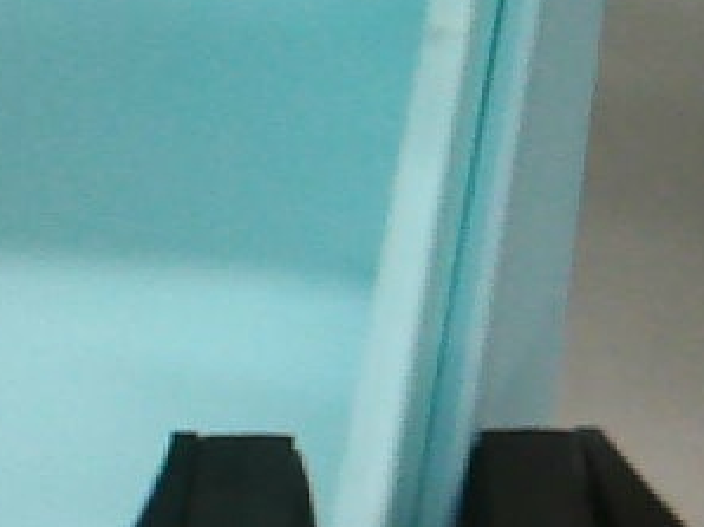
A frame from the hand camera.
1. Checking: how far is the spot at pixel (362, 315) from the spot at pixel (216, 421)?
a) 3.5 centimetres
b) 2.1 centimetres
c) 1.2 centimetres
a
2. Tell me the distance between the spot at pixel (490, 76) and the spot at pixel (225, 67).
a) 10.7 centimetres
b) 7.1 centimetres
a
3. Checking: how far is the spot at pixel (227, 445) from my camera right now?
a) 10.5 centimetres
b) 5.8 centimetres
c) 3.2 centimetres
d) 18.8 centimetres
a
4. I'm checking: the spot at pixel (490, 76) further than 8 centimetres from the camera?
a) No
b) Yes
b
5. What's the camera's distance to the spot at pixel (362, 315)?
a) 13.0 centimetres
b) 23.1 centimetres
b
